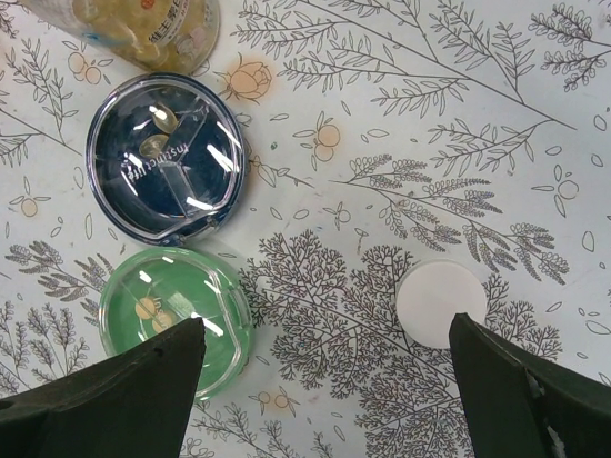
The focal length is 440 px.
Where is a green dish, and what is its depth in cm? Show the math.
Location: (159, 288)
Edges: (108, 282), (249, 347)
Size in pixels = √((249 - 108)² + (347 - 282)²) = 155 px
Physical size ≈ 7.3 cm
Distance = focal length · physical size / size in pixels = 440 · 7.3 / 155 = 20.7 cm
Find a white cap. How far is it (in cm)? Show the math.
Location: (438, 289)
Edges: (403, 327), (473, 276)
Size in pixels = √((473 - 403)² + (327 - 276)²) = 87 px
Physical size ≈ 3.7 cm
Distance = focal length · physical size / size in pixels = 440 · 3.7 / 87 = 18.7 cm
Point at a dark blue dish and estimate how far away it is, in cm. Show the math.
Location: (167, 193)
Edges: (130, 81), (199, 232)
Size in pixels = √((199 - 130)² + (232 - 81)²) = 166 px
Physical size ≈ 7.1 cm
Distance = focal length · physical size / size in pixels = 440 · 7.1 / 166 = 18.8 cm
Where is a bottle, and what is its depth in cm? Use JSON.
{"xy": [169, 36], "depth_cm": 16.8}
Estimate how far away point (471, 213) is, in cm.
19.2
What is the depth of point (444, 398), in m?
0.206
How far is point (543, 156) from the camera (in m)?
0.185
